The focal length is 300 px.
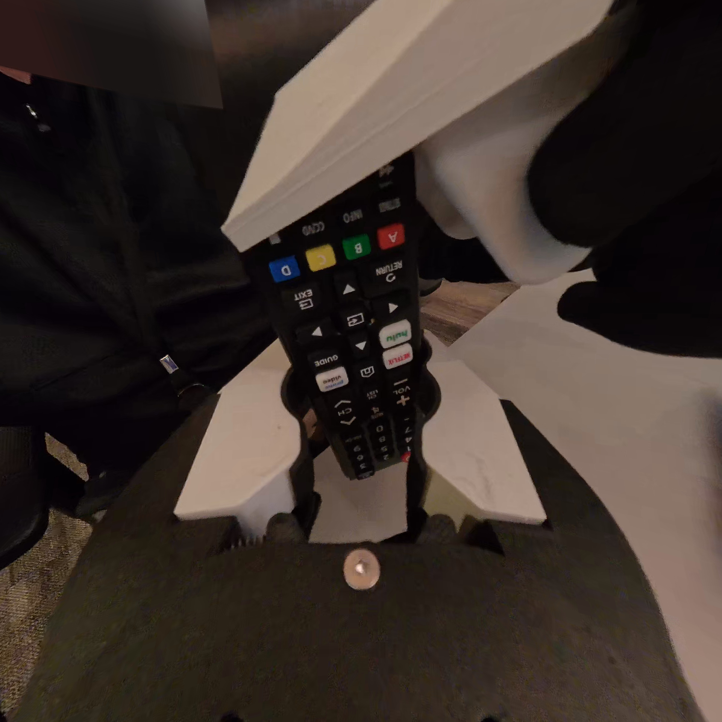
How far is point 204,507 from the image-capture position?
0.06 meters

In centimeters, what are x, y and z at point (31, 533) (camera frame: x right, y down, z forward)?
(-24.0, 12.5, 22.0)

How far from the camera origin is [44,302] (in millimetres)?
211

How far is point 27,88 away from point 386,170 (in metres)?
0.27

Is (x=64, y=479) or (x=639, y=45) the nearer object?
(x=639, y=45)

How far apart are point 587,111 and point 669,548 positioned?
1.096 ft

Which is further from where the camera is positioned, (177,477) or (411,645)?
(177,477)

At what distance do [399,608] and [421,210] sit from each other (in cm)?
8.2

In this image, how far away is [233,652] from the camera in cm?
4.1

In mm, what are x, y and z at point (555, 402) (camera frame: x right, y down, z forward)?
(231, 50, 361)

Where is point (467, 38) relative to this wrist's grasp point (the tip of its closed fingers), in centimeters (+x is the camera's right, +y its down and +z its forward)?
(1.3, -2.5, -11.5)

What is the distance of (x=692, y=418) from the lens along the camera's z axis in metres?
0.33

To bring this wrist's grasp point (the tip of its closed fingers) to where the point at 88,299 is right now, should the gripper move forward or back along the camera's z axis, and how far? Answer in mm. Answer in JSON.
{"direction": "forward", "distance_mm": 72}

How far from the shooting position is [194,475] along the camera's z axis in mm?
68

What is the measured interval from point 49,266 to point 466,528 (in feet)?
0.97

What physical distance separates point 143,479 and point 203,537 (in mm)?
22

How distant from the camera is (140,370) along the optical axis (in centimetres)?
25.0

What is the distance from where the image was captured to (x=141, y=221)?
0.776ft

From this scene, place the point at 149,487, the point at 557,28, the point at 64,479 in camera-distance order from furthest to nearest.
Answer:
the point at 64,479 > the point at 149,487 > the point at 557,28

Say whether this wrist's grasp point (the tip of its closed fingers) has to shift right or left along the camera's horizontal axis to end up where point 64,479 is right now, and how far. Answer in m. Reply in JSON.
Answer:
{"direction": "left", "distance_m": 0.343}

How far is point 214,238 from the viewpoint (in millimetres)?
271

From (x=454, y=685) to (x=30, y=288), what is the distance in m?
0.30

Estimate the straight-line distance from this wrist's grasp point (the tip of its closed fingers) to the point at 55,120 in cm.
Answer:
25.1

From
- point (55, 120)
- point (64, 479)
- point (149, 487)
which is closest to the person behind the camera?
point (149, 487)

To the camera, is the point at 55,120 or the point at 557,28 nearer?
the point at 557,28

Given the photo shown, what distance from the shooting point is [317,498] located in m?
0.28

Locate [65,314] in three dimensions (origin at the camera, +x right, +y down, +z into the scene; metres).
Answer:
(-0.215, -0.034, 0.220)
